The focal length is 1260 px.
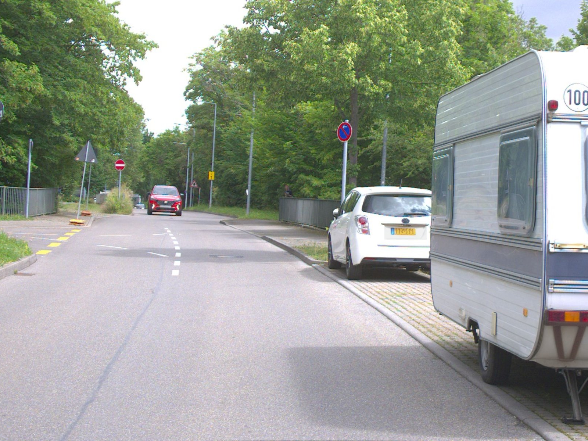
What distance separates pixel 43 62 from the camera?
49.5m

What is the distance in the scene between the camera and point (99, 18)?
4762cm

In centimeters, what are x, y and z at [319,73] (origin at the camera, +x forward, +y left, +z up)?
(2696, -56, 314)

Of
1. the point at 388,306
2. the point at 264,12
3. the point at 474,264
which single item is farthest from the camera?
the point at 264,12

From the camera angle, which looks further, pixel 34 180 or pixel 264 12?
pixel 34 180

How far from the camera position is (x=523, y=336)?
8.44 m

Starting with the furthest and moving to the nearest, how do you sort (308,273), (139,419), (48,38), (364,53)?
1. (48,38)
2. (364,53)
3. (308,273)
4. (139,419)

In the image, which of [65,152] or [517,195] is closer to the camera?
[517,195]

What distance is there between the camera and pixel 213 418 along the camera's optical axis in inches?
344

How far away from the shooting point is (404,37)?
2699 centimetres

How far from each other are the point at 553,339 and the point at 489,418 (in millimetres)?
1181

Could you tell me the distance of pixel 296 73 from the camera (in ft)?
92.5

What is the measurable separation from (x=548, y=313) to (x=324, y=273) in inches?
617

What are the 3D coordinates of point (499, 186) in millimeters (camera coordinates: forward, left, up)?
(9412, -1542, 251)

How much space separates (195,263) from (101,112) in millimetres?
25423

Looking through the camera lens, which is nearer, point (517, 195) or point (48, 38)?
point (517, 195)

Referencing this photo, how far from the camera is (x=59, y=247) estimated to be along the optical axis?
30.5 m

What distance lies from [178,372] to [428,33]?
1833 cm

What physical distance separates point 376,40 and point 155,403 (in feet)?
59.4

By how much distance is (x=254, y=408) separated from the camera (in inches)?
360

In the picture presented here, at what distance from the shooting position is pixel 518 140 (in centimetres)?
882

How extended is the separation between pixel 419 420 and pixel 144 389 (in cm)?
245

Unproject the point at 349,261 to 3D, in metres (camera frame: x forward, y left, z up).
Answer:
(24.37, -1.07, -0.79)
